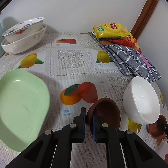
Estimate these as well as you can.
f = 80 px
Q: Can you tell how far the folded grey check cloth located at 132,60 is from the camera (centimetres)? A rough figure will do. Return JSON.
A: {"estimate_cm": 21}
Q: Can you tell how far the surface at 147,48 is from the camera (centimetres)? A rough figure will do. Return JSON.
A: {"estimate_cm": 39}
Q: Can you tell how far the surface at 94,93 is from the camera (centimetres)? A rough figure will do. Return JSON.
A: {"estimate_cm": 18}
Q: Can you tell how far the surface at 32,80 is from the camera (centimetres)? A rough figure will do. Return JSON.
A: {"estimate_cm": 13}
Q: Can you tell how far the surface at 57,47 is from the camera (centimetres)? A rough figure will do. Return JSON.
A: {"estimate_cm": 25}
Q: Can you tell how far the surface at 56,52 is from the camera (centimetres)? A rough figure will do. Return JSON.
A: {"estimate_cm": 23}
